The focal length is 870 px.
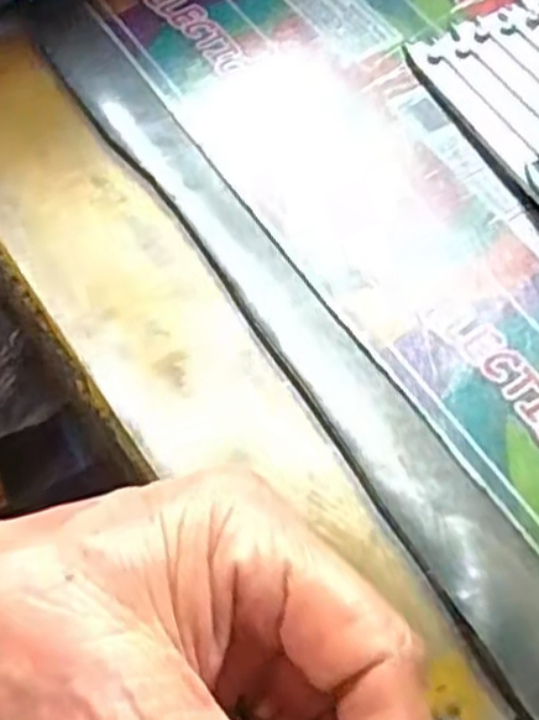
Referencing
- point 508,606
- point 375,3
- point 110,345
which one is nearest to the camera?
point 508,606

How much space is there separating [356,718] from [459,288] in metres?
0.163

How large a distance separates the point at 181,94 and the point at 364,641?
8.84 inches

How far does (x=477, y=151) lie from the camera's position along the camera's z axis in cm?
32.8

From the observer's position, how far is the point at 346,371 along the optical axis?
27.3cm

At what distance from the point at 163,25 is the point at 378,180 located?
11.4cm

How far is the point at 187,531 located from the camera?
17.2 cm

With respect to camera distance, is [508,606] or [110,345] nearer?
[508,606]

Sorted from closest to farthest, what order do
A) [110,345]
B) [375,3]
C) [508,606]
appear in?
1. [508,606]
2. [110,345]
3. [375,3]

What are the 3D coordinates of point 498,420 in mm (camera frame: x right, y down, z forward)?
(68, 17, 273)

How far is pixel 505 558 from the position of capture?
250 millimetres

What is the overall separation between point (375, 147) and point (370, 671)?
0.207 meters

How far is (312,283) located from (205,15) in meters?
0.136

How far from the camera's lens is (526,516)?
258 mm

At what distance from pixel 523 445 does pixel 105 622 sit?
0.153m

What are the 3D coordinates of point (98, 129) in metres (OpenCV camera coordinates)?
(-0.064, -0.086, 0.312)

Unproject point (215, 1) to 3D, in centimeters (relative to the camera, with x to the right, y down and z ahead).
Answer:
(-2.3, -14.9, 34.9)

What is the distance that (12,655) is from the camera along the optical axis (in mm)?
156

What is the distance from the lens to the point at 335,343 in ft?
0.910

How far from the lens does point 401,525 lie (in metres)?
0.253

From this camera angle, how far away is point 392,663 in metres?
0.167

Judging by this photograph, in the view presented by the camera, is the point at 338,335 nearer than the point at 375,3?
Yes
